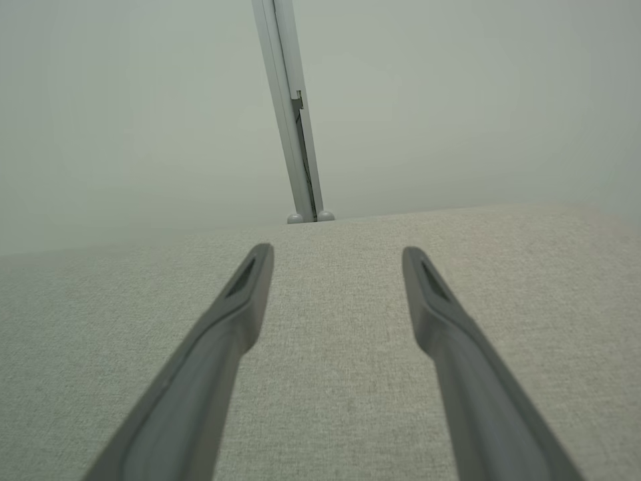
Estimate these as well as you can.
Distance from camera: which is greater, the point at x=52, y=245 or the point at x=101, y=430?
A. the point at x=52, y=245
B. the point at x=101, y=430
A

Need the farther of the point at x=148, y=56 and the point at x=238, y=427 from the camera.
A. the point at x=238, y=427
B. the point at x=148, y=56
B

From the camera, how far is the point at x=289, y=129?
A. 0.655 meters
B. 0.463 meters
A

